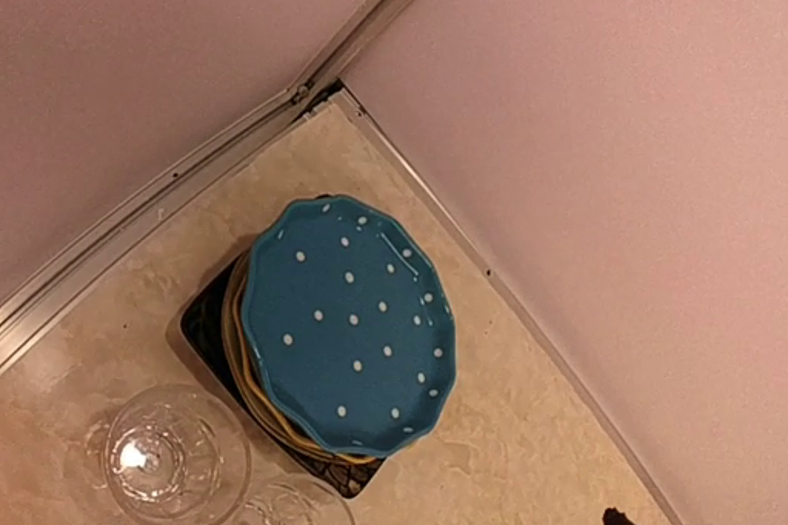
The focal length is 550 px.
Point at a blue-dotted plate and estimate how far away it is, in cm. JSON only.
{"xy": [345, 311], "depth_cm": 40.5}
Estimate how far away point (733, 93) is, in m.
0.368
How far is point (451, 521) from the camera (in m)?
0.468
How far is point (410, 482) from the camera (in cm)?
45.7
